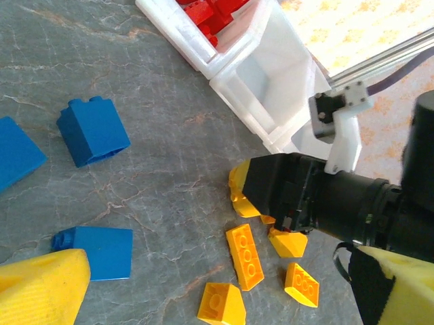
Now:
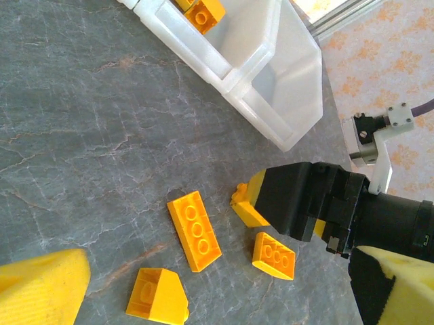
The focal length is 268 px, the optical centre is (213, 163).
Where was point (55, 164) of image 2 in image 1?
[157, 196]
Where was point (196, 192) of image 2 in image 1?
[247, 225]
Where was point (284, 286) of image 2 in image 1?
[307, 313]
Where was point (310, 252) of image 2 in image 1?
[328, 285]
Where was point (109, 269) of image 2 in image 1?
[187, 281]
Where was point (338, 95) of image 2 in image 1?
hidden
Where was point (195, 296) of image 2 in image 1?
hidden
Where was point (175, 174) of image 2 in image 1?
[230, 208]
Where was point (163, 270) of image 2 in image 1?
[230, 285]
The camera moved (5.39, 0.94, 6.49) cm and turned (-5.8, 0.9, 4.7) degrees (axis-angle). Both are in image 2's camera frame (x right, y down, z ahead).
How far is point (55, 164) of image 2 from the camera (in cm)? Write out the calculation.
Match in image 1: (157, 196)
Lens distortion: small
Corrected for the turn = (157, 196) rotated by (5.8, -0.9, -4.7) degrees = (155, 173)
Parallax in x = 155 − 55 = 100 px
Pixels from centre = 155 − 213 = -58 px
Depth = (focal length × move right − pixels from centre × move ahead) ÷ parallax = (268 × 5.39 − (-58) × 6.49) ÷ 100 = (1444.52 − (-376.42)) ÷ 100 = 1820.94 ÷ 100 = 18.2 cm
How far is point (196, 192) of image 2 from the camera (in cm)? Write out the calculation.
Match in image 1: (247, 225)
Lens distortion: small
Corrected for the turn = (247, 225) rotated by (5.8, -0.9, -4.7) degrees = (246, 194)
Parallax in x = 246 − 196 = 50 px
Pixels from centre = 246 − 213 = 33 px
Depth = (focal length × move right − pixels from centre × move ahead) ÷ parallax = (268 × 5.39 − 33 × 6.49) ÷ 50 = (1444.52 − 214.17) ÷ 50 = 1230.35 ÷ 50 = 24.6 cm
